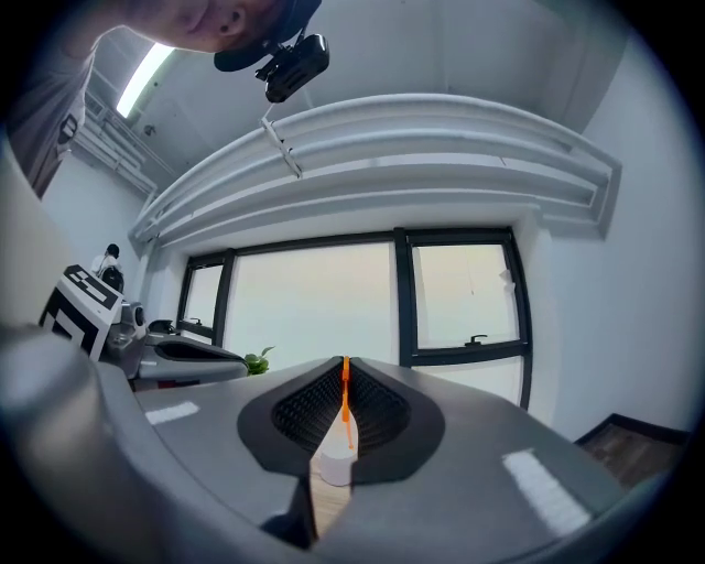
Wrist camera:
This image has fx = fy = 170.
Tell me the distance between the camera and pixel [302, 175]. Approximately 35.9 inches.
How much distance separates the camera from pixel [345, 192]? Approximately 41.2 inches.
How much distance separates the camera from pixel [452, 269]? Approximately 40.9 inches.
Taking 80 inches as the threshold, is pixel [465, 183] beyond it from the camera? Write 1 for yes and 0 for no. 0
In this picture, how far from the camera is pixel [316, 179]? Approximately 38.8 inches.
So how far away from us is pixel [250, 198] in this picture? Approximately 44.1 inches.
